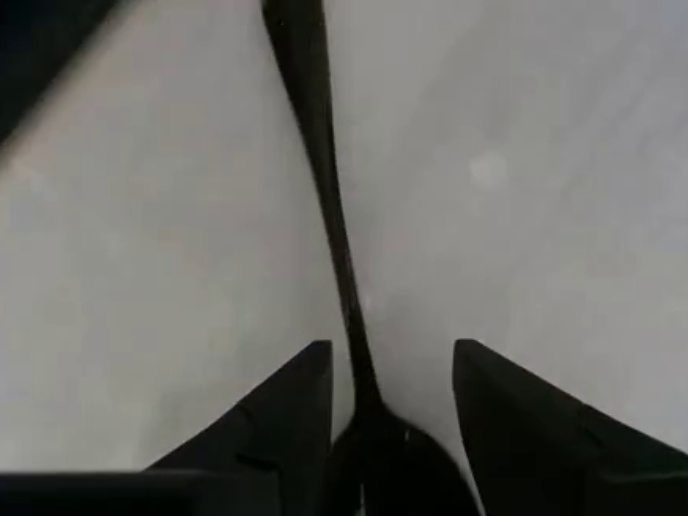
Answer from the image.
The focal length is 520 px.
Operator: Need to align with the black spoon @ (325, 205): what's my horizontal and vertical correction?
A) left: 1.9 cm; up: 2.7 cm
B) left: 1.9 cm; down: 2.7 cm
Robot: A
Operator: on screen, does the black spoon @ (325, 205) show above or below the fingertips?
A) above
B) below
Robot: A
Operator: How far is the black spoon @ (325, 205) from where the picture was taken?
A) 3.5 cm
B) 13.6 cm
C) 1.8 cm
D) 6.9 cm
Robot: B
